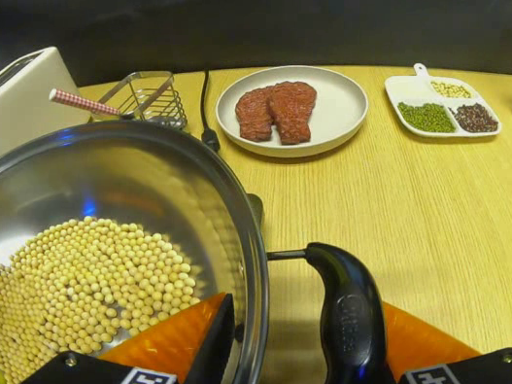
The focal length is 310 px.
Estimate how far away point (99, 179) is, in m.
0.189
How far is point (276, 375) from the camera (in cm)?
18.3
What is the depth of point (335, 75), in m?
0.438
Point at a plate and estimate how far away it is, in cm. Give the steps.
Location: (340, 111)
Edges: (216, 111), (366, 111)
Size in pixels = 366 - 216 = 150 px
True size ≈ 19.7 cm
Depth = focal length * true size / size in pixels = 310 * 19.7 / 150 = 40.7 cm
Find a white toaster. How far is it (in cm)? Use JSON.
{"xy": [29, 119], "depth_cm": 28.0}
